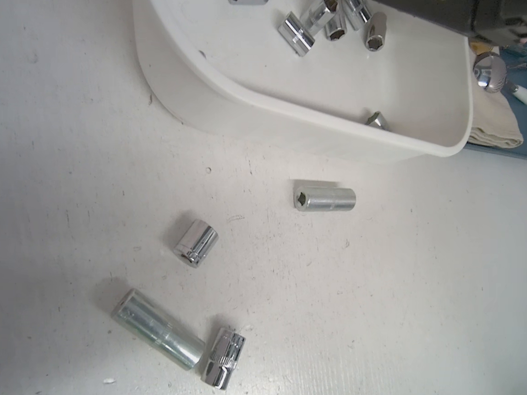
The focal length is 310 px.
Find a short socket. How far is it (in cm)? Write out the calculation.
Position in the image: (293, 32)
Endpoints: (284, 20), (309, 50)
Size in the image = sqrt((309 - 284)^2 + (50 - 20)^2) = 39 px
Real size ≈ 2.8 cm
Depth = focal length * real size / size in the image = 310 * 2.8 / 39 = 22.3 cm
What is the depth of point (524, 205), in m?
0.439
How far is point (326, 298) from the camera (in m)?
0.234
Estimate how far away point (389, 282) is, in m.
0.275
